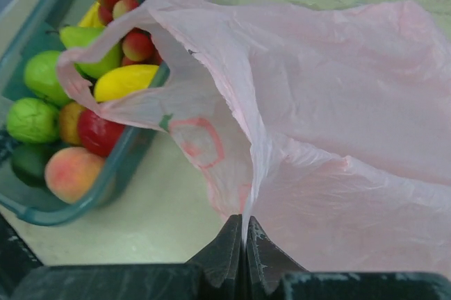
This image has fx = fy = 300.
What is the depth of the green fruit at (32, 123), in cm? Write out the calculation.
True span ≈ 6.2 cm
Endpoints: (32, 98), (32, 142)
Span in the image = 142 - 98 = 44 px
Depth = focal length * true span / span in the image = 300 * 6.2 / 44 = 42.3 cm
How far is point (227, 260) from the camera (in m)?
0.087
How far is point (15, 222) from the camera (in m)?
0.442
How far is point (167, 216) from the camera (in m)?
0.399
